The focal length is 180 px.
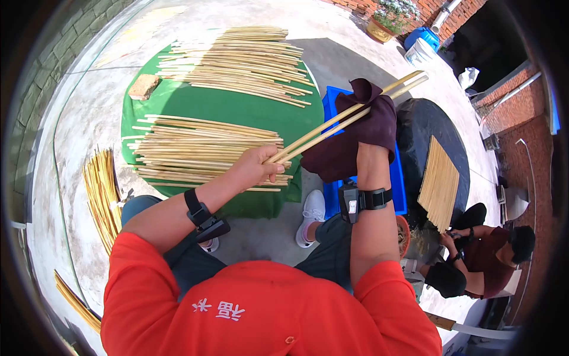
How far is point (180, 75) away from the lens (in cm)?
58.8

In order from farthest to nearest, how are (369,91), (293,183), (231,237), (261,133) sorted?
1. (293,183)
2. (231,237)
3. (261,133)
4. (369,91)

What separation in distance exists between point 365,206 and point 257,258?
573 mm

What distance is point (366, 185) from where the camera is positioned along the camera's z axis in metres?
0.304

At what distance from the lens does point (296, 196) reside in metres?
0.804

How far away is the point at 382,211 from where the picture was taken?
28.5cm

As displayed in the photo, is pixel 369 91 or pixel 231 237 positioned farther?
pixel 231 237

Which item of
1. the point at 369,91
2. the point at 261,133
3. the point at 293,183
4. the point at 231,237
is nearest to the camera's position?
the point at 369,91

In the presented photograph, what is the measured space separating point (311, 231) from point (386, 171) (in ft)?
1.535

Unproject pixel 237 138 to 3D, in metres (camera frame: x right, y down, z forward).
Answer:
(-0.160, -0.122, 0.579)

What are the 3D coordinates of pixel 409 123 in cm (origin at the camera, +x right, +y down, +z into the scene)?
(70.4, -29.5, 82.9)

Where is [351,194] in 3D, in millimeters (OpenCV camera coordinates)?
(112, 32, 297)

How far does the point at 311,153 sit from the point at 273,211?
33.6 cm

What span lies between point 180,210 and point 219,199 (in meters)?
0.071

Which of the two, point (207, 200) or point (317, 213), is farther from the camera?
point (317, 213)

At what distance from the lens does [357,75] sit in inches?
44.15

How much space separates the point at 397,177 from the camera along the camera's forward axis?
2.671 feet

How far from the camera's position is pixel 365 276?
10.49 inches

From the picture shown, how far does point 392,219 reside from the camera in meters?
0.286

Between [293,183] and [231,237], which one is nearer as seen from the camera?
[231,237]

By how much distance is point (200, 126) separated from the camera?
55.8cm

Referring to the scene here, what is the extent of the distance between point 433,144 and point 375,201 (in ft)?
2.973

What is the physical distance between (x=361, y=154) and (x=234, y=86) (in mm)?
554
